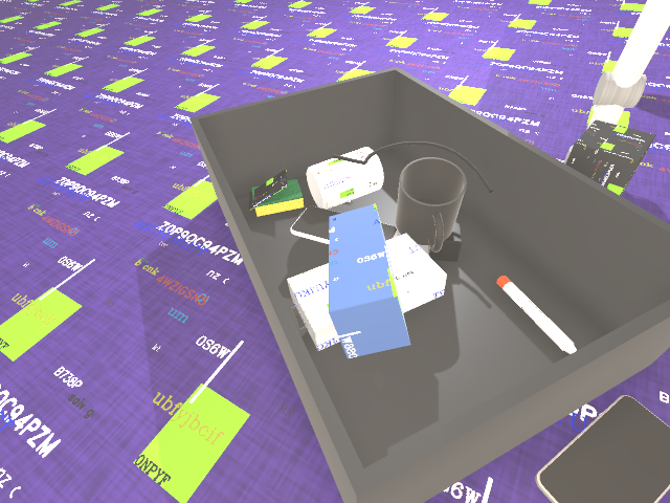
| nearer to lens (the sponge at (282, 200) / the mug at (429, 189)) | mug |
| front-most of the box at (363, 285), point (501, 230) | box at (363, 285) |
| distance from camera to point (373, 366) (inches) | 19.0 |
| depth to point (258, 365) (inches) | 19.5 |
